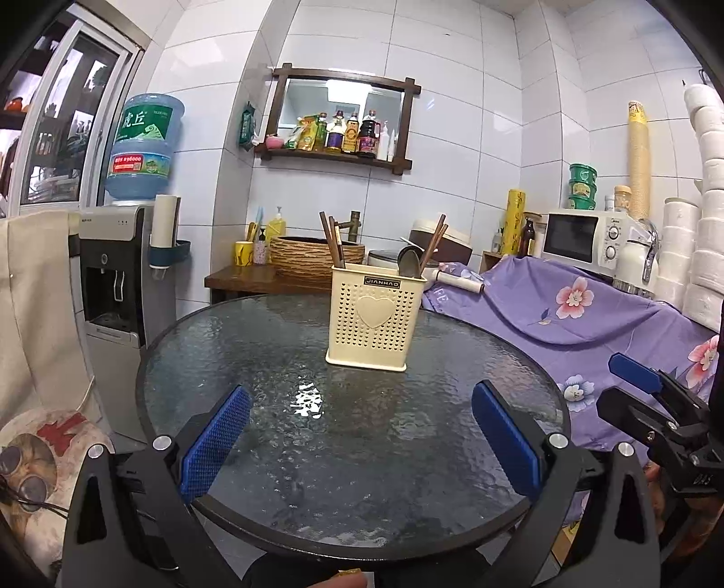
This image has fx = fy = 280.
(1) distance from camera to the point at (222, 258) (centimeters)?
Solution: 104.0 cm.
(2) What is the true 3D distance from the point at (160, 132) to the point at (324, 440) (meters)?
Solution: 1.020 m.
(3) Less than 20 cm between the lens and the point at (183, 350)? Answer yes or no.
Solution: No.
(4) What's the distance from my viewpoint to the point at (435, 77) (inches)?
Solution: 44.7 in.
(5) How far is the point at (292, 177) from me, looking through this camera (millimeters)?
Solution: 1248 mm.
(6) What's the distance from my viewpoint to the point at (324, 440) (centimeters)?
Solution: 27.2 cm.
